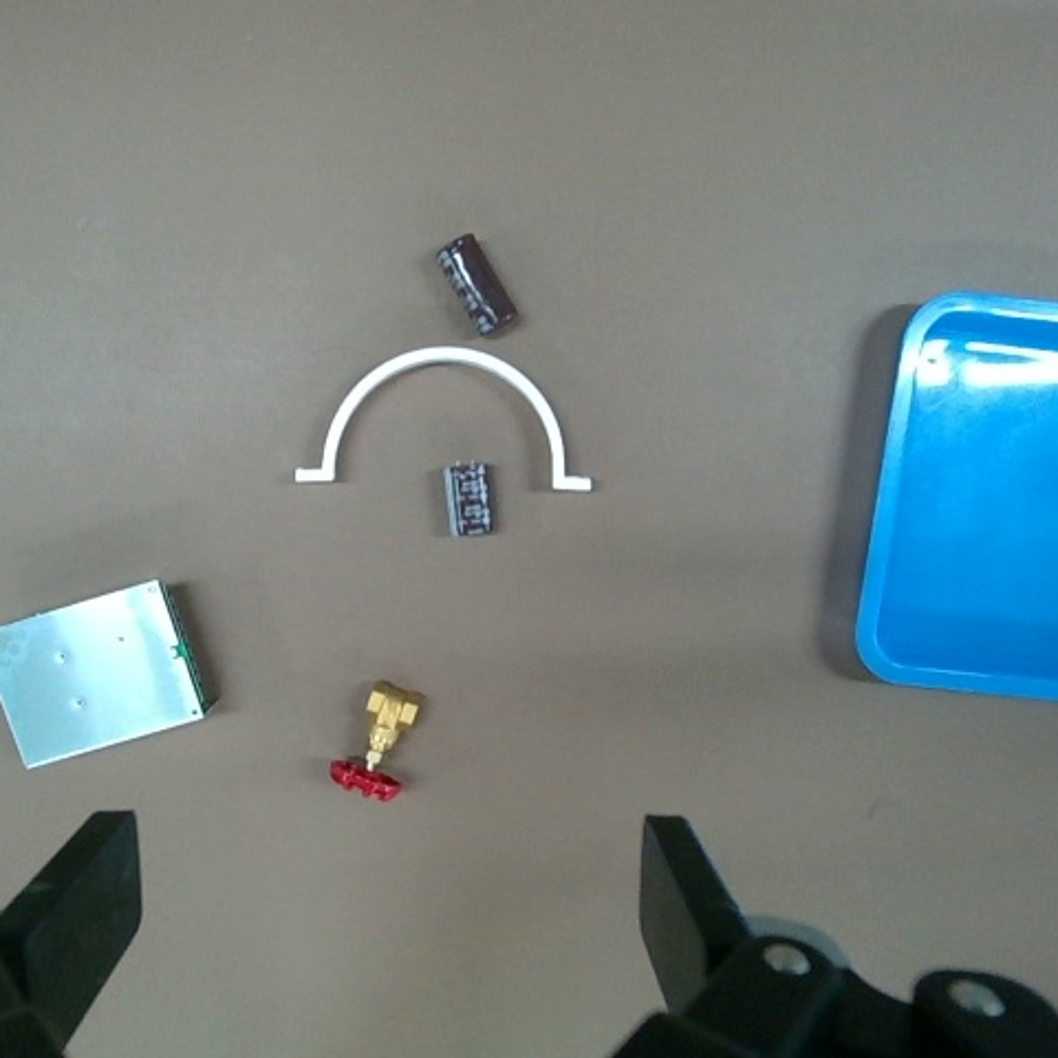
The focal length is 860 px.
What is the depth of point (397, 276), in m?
0.58
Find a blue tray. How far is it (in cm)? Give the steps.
Pixel: (1001, 583)
Edge pixels: (996, 693), (1036, 303)
Apparent size = sqrt((1036 - 996)^2 + (693 - 303)^2) = 392 px
Actual size: about 26.3 cm
Depth = focal length * actual size / apparent size = 860 * 26.3 / 392 = 57.7 cm
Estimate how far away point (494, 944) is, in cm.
63.5
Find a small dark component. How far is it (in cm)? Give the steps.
Pixel: (468, 270)
Edge pixels: (452, 243), (503, 328)
Apparent size = sqrt((503 - 452)^2 + (328 - 243)^2) = 99 px
Actual size: about 6.4 cm
Depth = focal length * actual size / apparent size = 860 * 6.4 / 99 = 55.6 cm
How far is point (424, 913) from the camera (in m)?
0.63
